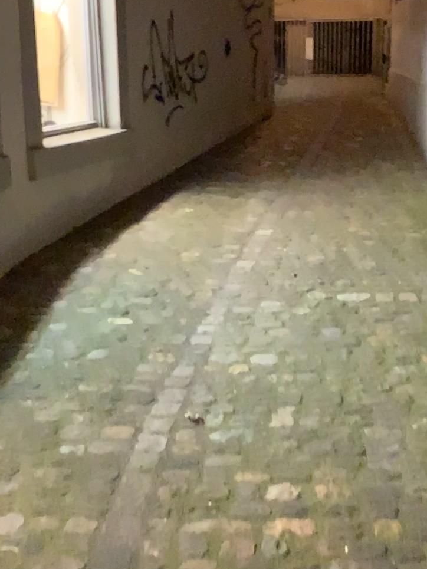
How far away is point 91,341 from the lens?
11.1ft

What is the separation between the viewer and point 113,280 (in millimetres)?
3984

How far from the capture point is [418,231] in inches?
178

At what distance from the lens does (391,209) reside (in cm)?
493

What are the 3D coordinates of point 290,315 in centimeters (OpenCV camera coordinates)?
(29, 12, 354)

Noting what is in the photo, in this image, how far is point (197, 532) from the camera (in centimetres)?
224

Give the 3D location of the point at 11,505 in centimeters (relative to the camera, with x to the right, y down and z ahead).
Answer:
(-50, 55, 237)

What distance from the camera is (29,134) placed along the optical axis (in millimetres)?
4164

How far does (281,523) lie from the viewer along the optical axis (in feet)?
7.39

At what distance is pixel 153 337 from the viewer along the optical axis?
133 inches

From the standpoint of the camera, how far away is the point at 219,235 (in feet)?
15.0

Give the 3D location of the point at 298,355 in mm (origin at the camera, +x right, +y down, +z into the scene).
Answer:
(291, 240, 3195)
